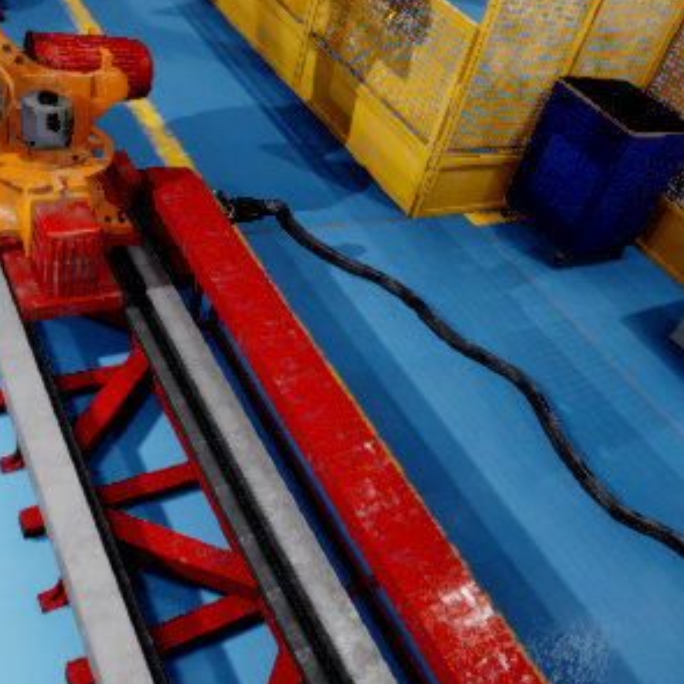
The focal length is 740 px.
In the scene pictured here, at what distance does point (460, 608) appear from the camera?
2.59m

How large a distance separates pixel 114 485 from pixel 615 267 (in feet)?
13.9

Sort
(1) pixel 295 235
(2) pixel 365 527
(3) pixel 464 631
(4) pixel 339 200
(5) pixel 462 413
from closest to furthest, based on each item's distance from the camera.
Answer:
1. (3) pixel 464 631
2. (2) pixel 365 527
3. (5) pixel 462 413
4. (1) pixel 295 235
5. (4) pixel 339 200

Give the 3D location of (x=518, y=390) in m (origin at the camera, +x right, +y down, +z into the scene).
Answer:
(1.08, 0.28, 4.42)

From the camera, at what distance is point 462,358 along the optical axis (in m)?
4.52

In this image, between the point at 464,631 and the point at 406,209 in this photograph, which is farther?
the point at 406,209

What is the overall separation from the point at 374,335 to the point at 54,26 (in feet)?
13.7

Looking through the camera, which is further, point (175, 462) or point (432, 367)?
point (432, 367)

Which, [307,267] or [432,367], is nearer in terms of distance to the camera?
[432,367]

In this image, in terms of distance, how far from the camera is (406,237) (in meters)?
5.35

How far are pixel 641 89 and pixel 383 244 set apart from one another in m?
2.68

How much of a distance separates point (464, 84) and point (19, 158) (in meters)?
2.80

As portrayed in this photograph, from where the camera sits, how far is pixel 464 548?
352 cm

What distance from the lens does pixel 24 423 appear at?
301 cm

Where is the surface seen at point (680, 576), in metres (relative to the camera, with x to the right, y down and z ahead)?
(1.73, 1.17, 3.69)

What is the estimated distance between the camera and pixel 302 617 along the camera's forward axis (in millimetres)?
2818

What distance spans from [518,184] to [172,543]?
13.0 feet

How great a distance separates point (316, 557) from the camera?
2.87 metres

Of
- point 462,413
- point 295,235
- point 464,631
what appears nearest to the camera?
point 464,631

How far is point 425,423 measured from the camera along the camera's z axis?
405 centimetres

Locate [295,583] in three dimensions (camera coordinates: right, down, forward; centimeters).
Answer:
(-15, 89, 292)

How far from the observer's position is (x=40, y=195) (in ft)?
11.2

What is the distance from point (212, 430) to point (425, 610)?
50.0 inches
